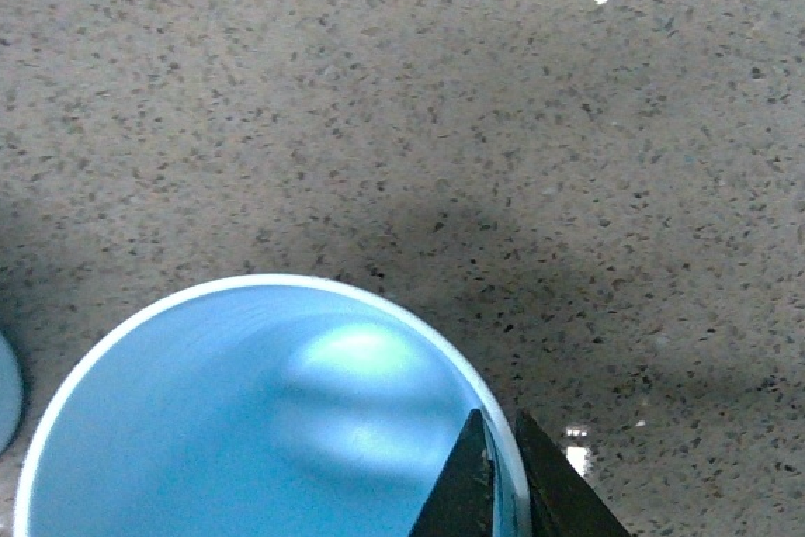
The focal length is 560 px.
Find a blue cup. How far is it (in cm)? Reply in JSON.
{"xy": [270, 510], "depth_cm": 13.8}
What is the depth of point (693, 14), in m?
0.157
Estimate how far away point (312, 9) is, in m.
0.163
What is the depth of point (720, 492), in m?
0.155
